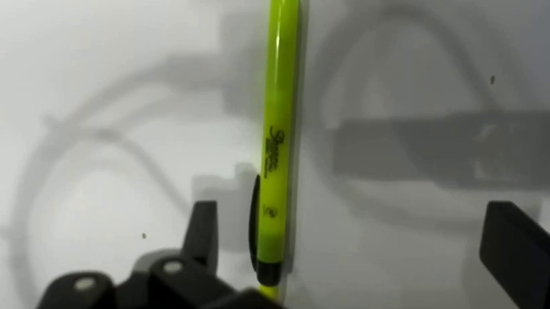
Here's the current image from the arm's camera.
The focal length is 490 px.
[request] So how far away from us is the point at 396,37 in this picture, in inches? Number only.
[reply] 8
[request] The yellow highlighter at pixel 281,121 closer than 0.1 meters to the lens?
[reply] no
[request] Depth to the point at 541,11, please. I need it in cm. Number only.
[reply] 20
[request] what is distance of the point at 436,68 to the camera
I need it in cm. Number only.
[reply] 21
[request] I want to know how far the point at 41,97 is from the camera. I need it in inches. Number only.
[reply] 8
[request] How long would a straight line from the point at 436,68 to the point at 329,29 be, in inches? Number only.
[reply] 2
